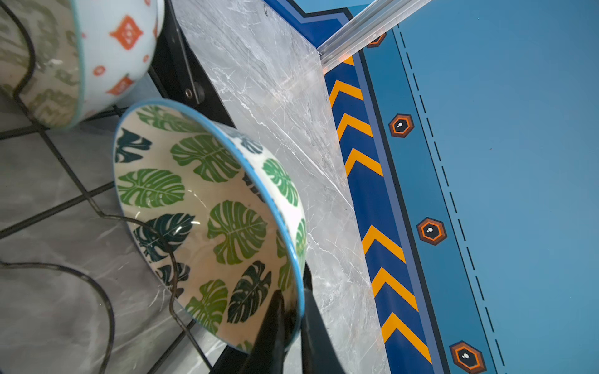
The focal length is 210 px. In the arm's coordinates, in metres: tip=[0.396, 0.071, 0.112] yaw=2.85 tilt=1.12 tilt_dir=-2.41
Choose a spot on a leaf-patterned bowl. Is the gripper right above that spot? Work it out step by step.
Leaf-patterned bowl: at (200, 181)
Going straight down, the gripper lands at: (238, 297)
Error right in the image ≈ -0.031 m
Error up in the image ≈ 0.062 m
Image right, in the arm's axes = (cos(yaw), sin(yaw)) = (cos(2.85), sin(2.85)) = (-0.958, 0.287)
Image up, in the arm's axes = (-sin(yaw), cos(yaw)) = (-0.287, -0.958)
Move = error right * image right + error up * image up = -0.031 * (-0.958, 0.287) + 0.062 * (-0.287, -0.958) = (0.012, -0.068) m
New position = tip + move = (0.396, 0.071) + (0.012, -0.068) = (0.408, 0.003) m
Distance to move = sqrt(0.012^2 + (-0.068)^2) = 0.069 m
Lined up (within 0.02 m)? 0.069 >= 0.02, so no
